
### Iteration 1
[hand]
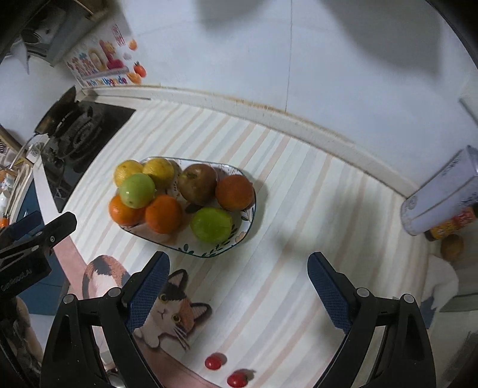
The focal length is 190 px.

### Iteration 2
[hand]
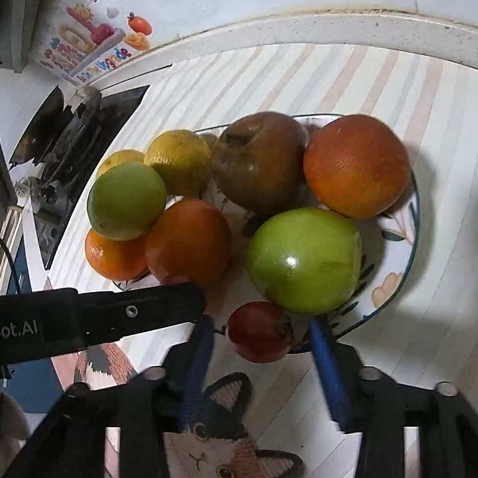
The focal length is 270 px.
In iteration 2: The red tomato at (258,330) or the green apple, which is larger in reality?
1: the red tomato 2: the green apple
2
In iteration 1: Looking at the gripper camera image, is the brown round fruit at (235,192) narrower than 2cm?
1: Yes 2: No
2
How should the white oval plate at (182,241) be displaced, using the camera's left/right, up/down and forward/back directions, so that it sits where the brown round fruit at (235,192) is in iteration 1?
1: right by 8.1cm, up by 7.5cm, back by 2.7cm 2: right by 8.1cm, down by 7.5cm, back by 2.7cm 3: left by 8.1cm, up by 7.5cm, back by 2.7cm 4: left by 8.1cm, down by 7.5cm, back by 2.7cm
1
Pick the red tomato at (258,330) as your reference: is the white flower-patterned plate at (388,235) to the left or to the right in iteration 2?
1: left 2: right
2
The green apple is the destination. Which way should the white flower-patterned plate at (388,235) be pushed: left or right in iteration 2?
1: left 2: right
1
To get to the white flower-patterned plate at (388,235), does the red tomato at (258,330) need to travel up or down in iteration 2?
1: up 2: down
1
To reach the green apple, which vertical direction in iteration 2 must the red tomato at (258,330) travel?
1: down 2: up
2
